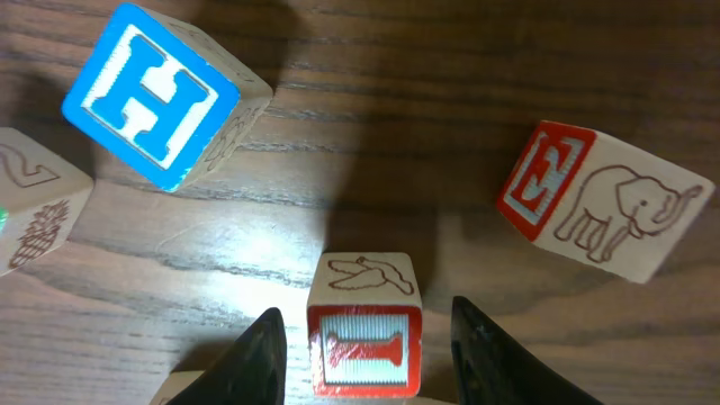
Tell me the up/down offset of the elephant at x=596, y=203 relative to the end effector's line of sight in the wrist image. 3.6 centimetres up in the tool frame.
Do I correct left or right to get aligned with the elephant at x=596, y=203? Looks like right.
